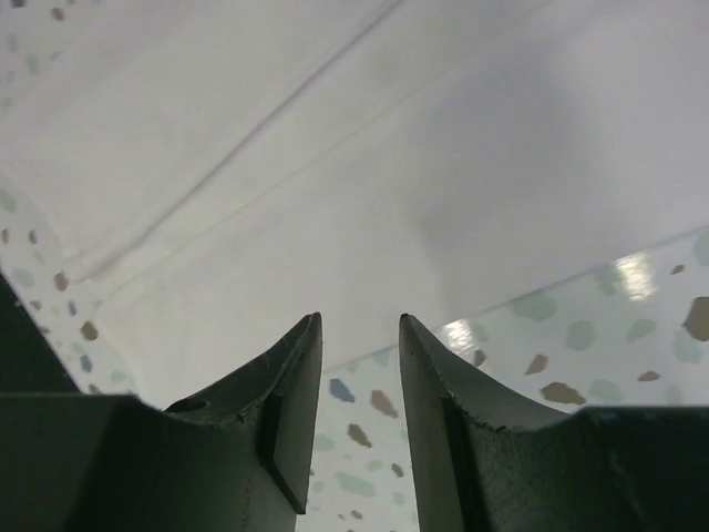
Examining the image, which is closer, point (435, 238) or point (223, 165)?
point (435, 238)

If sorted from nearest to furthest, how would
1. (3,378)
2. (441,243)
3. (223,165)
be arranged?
(441,243) < (223,165) < (3,378)

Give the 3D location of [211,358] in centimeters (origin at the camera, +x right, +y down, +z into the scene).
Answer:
(-10.0, 5.6, 28.5)

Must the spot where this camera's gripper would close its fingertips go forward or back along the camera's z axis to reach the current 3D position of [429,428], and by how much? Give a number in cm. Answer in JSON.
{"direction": "back", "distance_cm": 6.7}

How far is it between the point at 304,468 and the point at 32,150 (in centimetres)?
29.0

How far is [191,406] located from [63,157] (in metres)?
0.270

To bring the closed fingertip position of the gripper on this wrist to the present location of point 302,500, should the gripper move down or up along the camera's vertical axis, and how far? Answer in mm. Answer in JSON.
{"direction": "down", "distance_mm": 36}

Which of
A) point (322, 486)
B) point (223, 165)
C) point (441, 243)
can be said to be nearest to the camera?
point (441, 243)

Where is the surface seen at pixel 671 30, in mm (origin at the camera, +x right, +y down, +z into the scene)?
(112, -88, 156)

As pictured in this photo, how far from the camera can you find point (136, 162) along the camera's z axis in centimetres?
25.2

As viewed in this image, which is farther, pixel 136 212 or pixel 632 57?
pixel 136 212

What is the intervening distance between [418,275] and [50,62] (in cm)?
24.4

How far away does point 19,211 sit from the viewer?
298 mm

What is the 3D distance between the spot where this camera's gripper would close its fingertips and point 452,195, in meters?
0.086

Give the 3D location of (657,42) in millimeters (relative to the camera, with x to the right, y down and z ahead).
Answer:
(108, -85, 159)

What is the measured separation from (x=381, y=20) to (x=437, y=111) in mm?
45

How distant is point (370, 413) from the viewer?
0.847 ft

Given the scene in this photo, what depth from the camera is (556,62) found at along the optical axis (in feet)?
0.560

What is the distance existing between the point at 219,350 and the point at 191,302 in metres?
0.036

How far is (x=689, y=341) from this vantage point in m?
0.189

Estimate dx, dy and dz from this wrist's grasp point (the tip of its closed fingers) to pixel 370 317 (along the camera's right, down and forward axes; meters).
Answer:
(0.005, 0.006, 0.087)

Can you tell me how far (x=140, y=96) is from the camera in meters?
0.237

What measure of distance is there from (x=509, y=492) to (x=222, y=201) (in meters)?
0.225

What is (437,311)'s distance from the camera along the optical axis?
22.3 cm

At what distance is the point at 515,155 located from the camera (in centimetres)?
18.7

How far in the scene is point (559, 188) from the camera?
0.609 ft

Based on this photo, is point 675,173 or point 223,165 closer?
point 675,173
